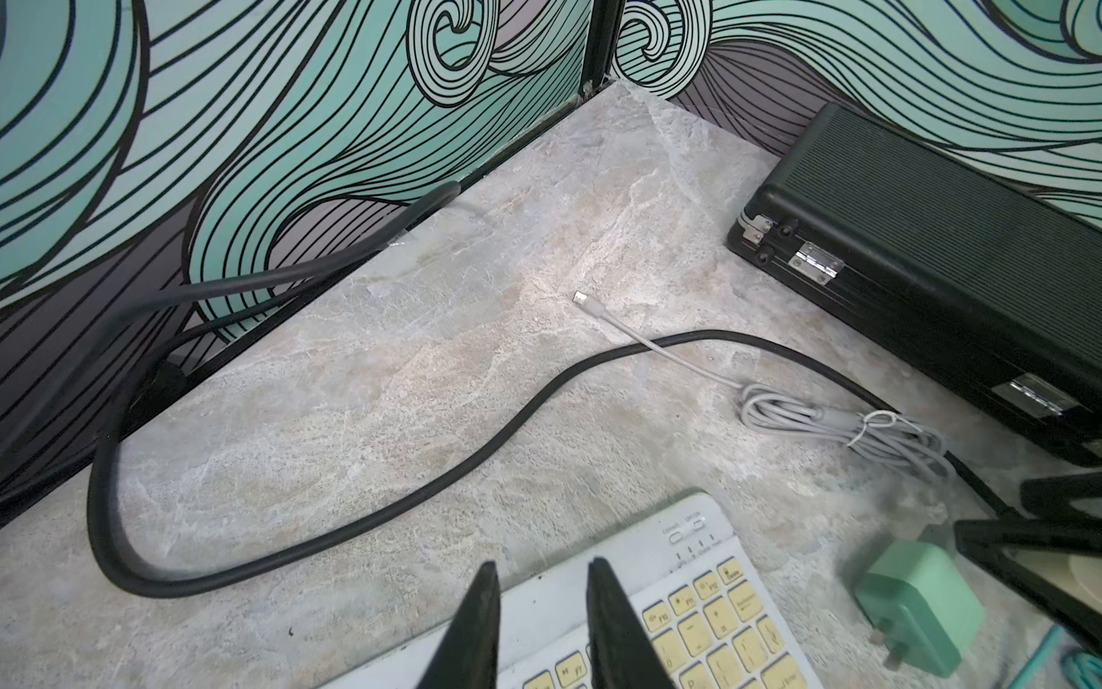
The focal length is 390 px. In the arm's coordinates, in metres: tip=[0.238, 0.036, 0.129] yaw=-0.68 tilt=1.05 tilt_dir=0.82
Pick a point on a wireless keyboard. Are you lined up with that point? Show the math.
Wireless keyboard: pixel (713, 623)
Where the gripper would land if it went straight down: (514, 597)
Error right in the picture ~ 0.107 m
Error up in the picture ~ -0.011 m
Picture right, in the arm's axes = (cos(yaw), sin(yaw)) = (cos(-0.68), sin(-0.68)) = (0.778, -0.629)
Picture up, in the arm's axes = (-sin(yaw), cos(yaw)) = (0.629, 0.778)
Move = error right * picture right + error up * picture up = 0.107 * (0.778, -0.629) + (-0.011) * (0.629, 0.778) = (0.076, -0.076) m
Goal = tip + move = (0.238, 0.036) + (0.076, -0.076) = (0.314, -0.040) m
Length of the move = sqrt(0.076**2 + (-0.076)**2) = 0.107 m
Lined up (within 0.02 m)? 0.107 >= 0.02, so no
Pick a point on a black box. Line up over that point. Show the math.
Black box: pixel (939, 259)
Where the gripper would land if it went straight down: (514, 597)
Error right in the picture ~ 0.307 m
Error up in the picture ~ 0.201 m
Picture right, in the arm's axes = (cos(yaw), sin(yaw)) = (cos(-0.68), sin(-0.68)) = (0.778, -0.629)
Picture up, in the arm's axes = (-sin(yaw), cos(yaw)) = (0.629, 0.778)
Move = error right * picture right + error up * picture up = 0.307 * (0.778, -0.629) + 0.201 * (0.629, 0.778) = (0.365, -0.037) m
Goal = tip + move = (0.238, 0.036) + (0.365, -0.037) = (0.603, -0.001) m
Length of the move = sqrt(0.365**2 + (-0.037)**2) = 0.367 m
Lined up before the move (within 0.02 m)? 0.367 >= 0.02, so no
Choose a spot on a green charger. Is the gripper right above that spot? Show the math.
Green charger: pixel (920, 604)
Where the gripper would land if it went straight down: (514, 597)
Error right in the picture ~ 0.208 m
Error up in the picture ~ -0.004 m
Picture right, in the arm's axes = (cos(yaw), sin(yaw)) = (cos(-0.68), sin(-0.68)) = (0.778, -0.629)
Picture up, in the arm's axes = (-sin(yaw), cos(yaw)) = (0.629, 0.778)
Move = error right * picture right + error up * picture up = 0.208 * (0.778, -0.629) + (-0.004) * (0.629, 0.778) = (0.159, -0.134) m
Goal = tip + move = (0.238, 0.036) + (0.159, -0.134) = (0.397, -0.098) m
Length of the move = sqrt(0.159**2 + (-0.134)**2) = 0.208 m
Lined up (within 0.02 m)? 0.208 >= 0.02, so no
